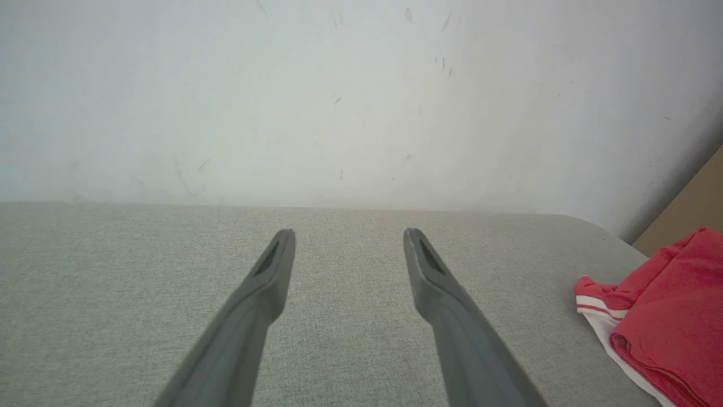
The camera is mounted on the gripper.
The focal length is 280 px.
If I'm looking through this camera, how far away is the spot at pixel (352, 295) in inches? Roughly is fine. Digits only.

10

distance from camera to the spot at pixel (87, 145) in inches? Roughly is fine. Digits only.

16

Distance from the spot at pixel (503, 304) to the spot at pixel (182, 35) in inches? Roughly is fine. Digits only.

19

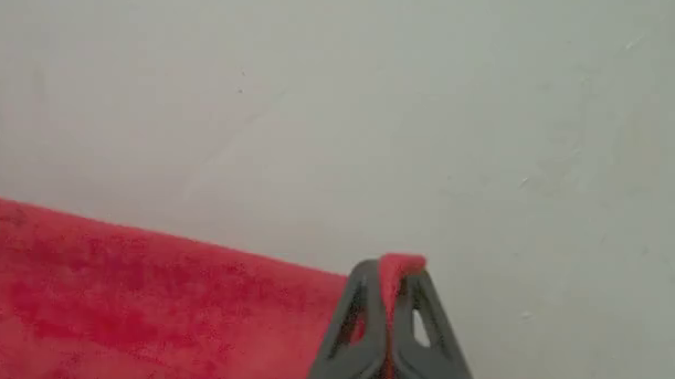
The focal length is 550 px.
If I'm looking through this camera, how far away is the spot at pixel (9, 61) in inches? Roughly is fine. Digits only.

7

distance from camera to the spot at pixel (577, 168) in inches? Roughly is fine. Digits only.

8

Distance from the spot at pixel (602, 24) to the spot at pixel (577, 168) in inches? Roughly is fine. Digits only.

2

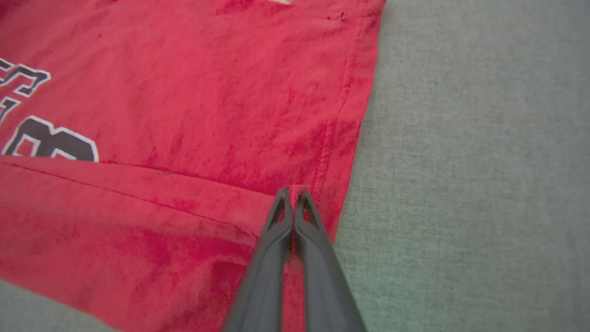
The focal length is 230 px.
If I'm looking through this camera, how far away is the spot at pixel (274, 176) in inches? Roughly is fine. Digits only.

5

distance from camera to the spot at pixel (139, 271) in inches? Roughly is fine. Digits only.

4

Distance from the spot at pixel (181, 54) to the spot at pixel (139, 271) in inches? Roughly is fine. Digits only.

5

